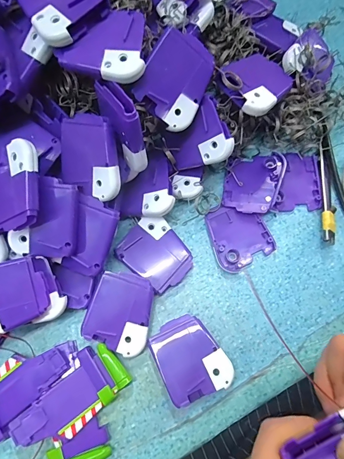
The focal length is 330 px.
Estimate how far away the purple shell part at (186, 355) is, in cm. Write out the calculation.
Edge pixels: (174, 319), (208, 395)
Real size: about 6.6 cm
Size in the image = sqrt((208 - 174)^2 + (395 - 319)^2) = 83 px
Distance = focal length * real size / size in the image = 330 * 6.6 / 83 = 26.2 cm
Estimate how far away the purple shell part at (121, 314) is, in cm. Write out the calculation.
Edge pixels: (140, 277), (110, 349)
Real size: about 6.4 cm
Size in the image = sqrt((140 - 110)^2 + (349 - 277)^2) = 78 px
Distance = focal length * real size / size in the image = 330 * 6.4 / 78 = 27.1 cm
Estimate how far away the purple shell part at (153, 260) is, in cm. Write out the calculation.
Edge pixels: (130, 229), (184, 277)
Real size: about 6.3 cm
Size in the image = sqrt((184 - 130)^2 + (277 - 229)^2) = 72 px
Distance = focal length * real size / size in the image = 330 * 6.3 / 72 = 28.9 cm
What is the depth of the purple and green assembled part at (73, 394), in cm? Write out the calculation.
Edge pixels: (0, 380), (131, 380)
Real size: about 10.1 cm
Size in the image = 131 - 0 = 131 px
Distance = focal length * real size / size in the image = 330 * 10.1 / 131 = 25.4 cm
